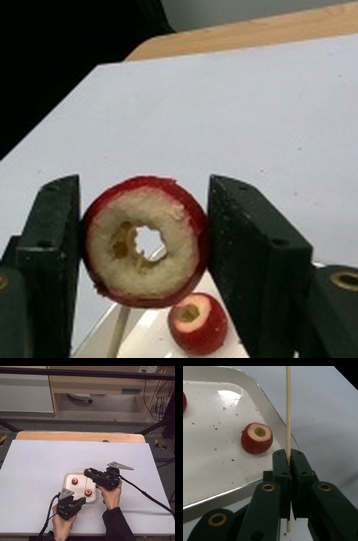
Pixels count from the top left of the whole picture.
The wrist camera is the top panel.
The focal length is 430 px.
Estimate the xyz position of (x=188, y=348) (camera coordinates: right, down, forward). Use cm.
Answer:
(0.4, 8.2, 20.9)

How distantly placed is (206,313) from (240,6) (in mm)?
1371

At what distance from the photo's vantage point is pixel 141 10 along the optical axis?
1.373m

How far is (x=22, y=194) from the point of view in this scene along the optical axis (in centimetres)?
42.6

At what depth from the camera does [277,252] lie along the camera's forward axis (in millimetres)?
73

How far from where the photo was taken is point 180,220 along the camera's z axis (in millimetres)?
82

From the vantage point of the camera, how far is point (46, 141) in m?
0.497

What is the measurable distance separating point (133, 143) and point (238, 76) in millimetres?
114

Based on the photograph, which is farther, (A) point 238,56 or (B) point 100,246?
(A) point 238,56

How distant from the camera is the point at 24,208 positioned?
403 mm

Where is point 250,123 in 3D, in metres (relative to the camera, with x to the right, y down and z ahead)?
(0.053, -0.043, 0.345)

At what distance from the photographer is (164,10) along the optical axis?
152.2 cm

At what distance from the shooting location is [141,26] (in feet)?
4.563

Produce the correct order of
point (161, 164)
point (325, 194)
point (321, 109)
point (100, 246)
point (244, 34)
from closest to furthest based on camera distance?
point (100, 246) → point (325, 194) → point (321, 109) → point (161, 164) → point (244, 34)

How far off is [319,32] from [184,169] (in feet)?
0.653

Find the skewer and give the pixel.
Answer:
[109,357]

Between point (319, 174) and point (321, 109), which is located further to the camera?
point (321, 109)

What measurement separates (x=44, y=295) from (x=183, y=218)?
0.095ft
